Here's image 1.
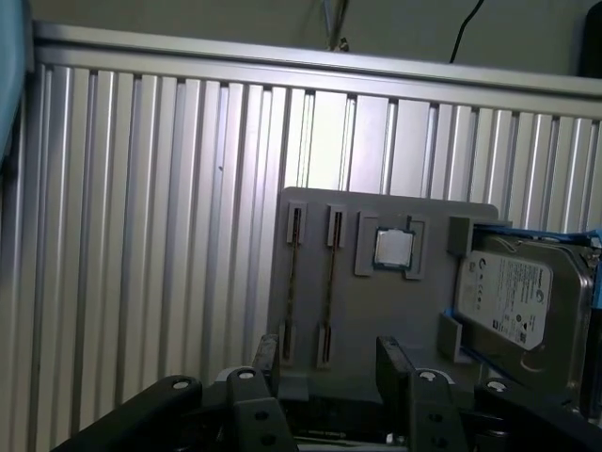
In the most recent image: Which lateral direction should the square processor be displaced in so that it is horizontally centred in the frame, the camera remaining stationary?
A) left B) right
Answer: A
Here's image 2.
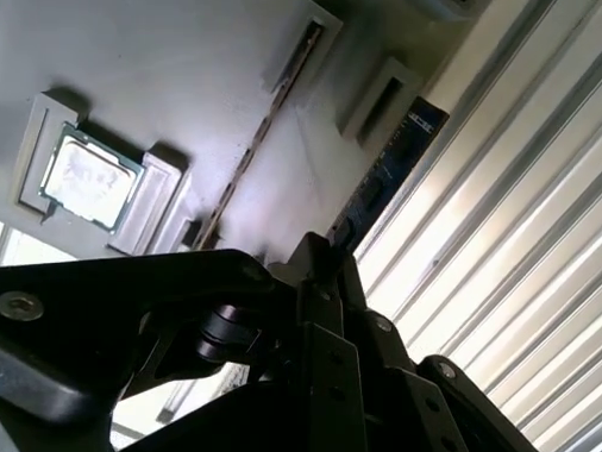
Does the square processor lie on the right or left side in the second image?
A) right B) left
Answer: B
